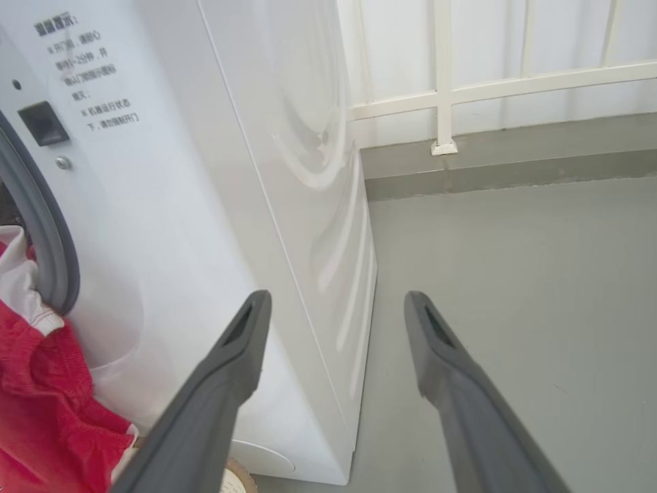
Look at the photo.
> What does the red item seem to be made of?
Fabric
> What's the distance to point x=525, y=196 from the camera position, in millimetres? Leave out the unit.
804
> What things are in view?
Washing machine, red and white cloth, railing, floor, gripper fingers
> how far is the white railing at x=539, y=83 from point x=579, y=45 in real life
In millimetres, please. Leave out the unit.
135
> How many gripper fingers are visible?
Two
> What's the range from the camera to point x=579, y=45, in millimetres? Leave out the unit.
785
> how about the white railing at x=539, y=83, is it farther than 2000mm from the camera
nope
